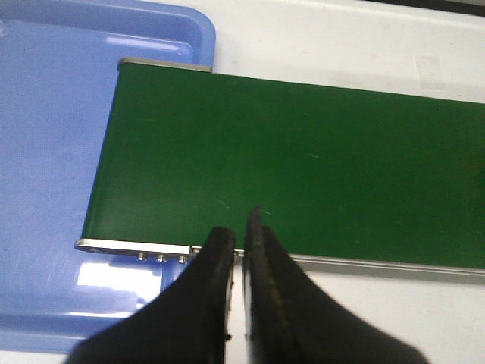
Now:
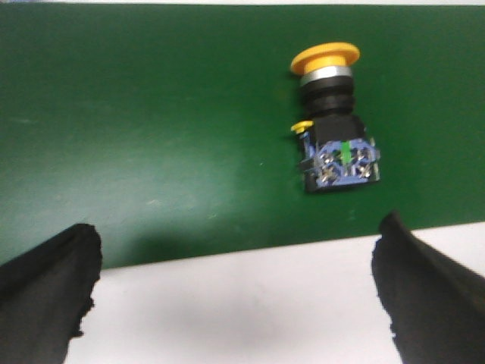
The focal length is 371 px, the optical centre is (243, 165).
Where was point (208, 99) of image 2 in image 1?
[338, 150]
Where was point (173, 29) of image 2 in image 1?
[318, 100]
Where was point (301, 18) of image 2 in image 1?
[411, 104]
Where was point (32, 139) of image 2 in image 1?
[219, 158]
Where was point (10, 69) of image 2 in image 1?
[211, 112]
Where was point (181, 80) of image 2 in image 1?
[320, 134]
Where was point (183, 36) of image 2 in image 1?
[324, 105]
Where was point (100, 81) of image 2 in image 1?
[266, 128]
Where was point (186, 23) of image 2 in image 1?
[327, 97]
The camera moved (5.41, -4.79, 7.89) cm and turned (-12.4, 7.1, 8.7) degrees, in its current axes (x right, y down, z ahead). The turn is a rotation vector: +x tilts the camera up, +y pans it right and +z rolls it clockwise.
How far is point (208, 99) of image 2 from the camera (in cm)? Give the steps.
In image 1: (338, 150)
Lens distortion: small
With the camera's turn undone = (338, 150) rotated by (12.4, -7.1, -8.7) degrees = (283, 58)
Disparity in x = 283 - 208 = 75 px
Pixels from centre = 283 - 243 = 40 px
Depth = (focal length * move right - pixels from centre * move ahead) / disparity = (371 * 5.41 - 40 * 7.89) / 75 = (2007.11 - 315.6) / 75 = 1691.51 / 75 = 22.6 cm
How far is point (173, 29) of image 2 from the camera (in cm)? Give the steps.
In image 1: (318, 100)
Lens distortion: small
With the camera's turn undone = (318, 100) rotated by (12.4, -7.1, -8.7) degrees = (257, 7)
Disparity in x = 257 - 173 = 84 px
Pixels from centre = 257 - 243 = 14 px
Depth = (focal length * move right - pixels from centre * move ahead) / disparity = (371 * 5.41 - 14 * 7.89) / 84 = (2007.11 - 110.46) / 84 = 1896.65 / 84 = 22.6 cm
